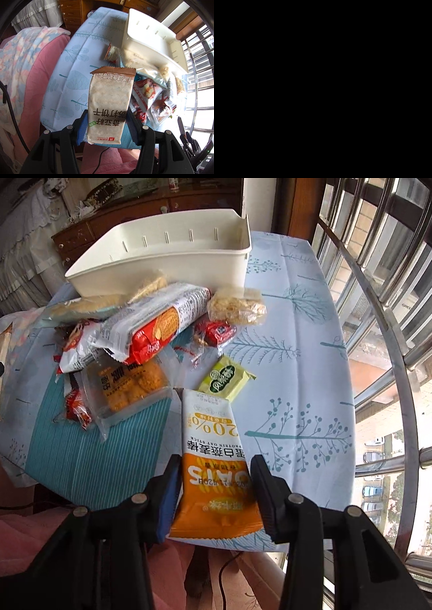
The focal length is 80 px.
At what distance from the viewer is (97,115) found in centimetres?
11.0

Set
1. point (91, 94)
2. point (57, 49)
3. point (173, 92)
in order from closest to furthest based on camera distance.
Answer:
point (91, 94), point (173, 92), point (57, 49)

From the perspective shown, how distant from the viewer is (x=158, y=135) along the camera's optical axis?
0.199ft

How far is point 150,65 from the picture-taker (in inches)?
8.90

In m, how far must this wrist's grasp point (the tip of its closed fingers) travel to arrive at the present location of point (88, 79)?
0.143

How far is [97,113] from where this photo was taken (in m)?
0.110

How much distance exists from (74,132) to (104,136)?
0.064 meters

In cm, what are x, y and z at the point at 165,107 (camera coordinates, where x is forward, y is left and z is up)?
(22.3, -20.1, -5.6)

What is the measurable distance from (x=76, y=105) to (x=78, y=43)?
217 mm

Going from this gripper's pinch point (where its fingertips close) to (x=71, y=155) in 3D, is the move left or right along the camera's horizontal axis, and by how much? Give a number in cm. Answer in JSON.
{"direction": "left", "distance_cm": 2.4}

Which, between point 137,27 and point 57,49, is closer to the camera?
point 137,27

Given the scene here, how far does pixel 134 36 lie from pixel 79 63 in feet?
0.857

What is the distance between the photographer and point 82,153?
2.351 feet

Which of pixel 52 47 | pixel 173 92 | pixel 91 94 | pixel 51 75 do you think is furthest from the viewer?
pixel 52 47

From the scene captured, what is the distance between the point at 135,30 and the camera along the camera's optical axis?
29.9 centimetres

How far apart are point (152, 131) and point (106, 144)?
87 millimetres

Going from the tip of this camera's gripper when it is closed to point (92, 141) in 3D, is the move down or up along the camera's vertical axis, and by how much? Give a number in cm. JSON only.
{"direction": "down", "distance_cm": 4.6}

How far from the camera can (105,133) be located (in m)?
0.114

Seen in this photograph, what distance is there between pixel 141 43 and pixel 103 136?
9.54 inches

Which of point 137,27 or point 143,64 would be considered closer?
point 143,64

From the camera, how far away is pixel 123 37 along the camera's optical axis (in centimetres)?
25.2

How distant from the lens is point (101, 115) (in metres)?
0.110

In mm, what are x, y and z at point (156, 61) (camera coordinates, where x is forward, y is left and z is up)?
(251, -187, 109)

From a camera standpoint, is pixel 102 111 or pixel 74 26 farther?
pixel 74 26

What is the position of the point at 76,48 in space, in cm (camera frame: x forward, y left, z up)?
(25.2, 10.8, 15.3)

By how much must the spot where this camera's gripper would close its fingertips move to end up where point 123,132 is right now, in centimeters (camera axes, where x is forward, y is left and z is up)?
(10.6, -5.5, -10.0)

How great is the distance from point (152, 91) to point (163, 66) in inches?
5.02
